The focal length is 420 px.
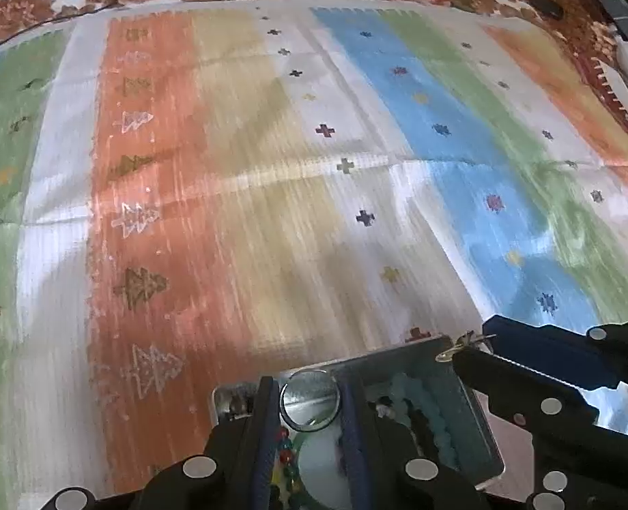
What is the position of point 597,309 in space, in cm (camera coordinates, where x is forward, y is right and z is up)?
(34.1, 27.8, -4.7)

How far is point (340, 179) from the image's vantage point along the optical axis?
37.6 cm

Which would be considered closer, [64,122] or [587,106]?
[64,122]

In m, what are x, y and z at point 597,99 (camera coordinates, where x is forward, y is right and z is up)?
(0.632, 0.541, 0.309)

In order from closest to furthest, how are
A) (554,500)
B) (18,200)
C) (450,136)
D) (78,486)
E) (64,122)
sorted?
(554,500), (78,486), (18,200), (64,122), (450,136)

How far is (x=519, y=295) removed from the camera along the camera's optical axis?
33.6 centimetres

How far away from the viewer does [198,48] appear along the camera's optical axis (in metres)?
0.485

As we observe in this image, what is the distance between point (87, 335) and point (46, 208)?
0.449ft

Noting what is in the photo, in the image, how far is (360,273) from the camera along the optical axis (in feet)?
1.076

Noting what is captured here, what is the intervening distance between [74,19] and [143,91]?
0.296 m

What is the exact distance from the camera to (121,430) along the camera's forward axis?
0.741ft

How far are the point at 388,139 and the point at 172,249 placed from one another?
243 millimetres

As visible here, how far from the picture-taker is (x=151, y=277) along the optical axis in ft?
0.981

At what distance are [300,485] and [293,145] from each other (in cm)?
29.5

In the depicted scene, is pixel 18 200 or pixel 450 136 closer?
pixel 18 200

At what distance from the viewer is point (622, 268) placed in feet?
1.243

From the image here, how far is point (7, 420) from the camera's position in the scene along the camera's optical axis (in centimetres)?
21.2

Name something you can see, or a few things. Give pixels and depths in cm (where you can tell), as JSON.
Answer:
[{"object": "striped cloth", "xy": [233, 193], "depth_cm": 35.4}, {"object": "metal tin", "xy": [478, 439], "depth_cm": 20.7}, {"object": "silver bangle", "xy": [310, 399]}]
